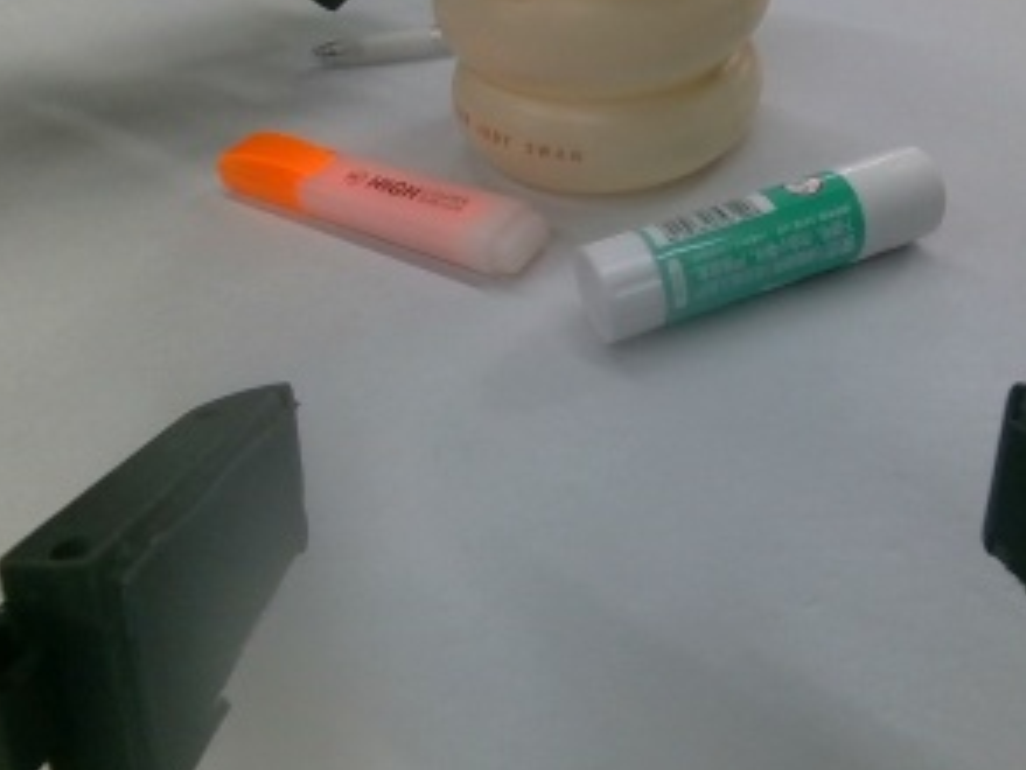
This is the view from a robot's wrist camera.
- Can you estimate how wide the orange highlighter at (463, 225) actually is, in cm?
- The orange highlighter at (463, 225): about 2.2 centimetres.
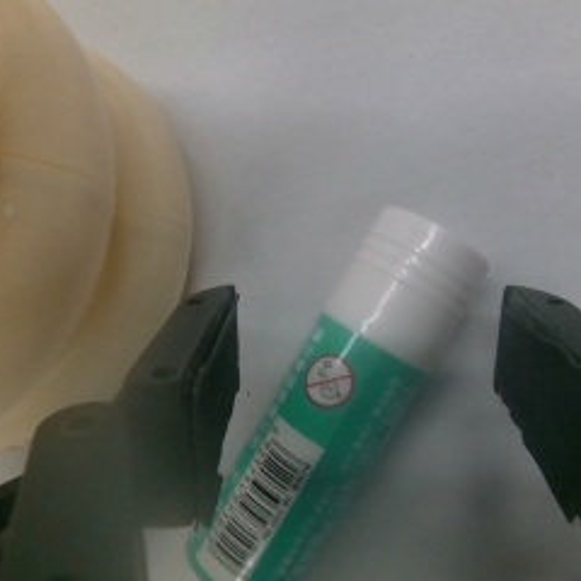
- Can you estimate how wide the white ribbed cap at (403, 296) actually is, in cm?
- The white ribbed cap at (403, 296): about 2.4 centimetres.
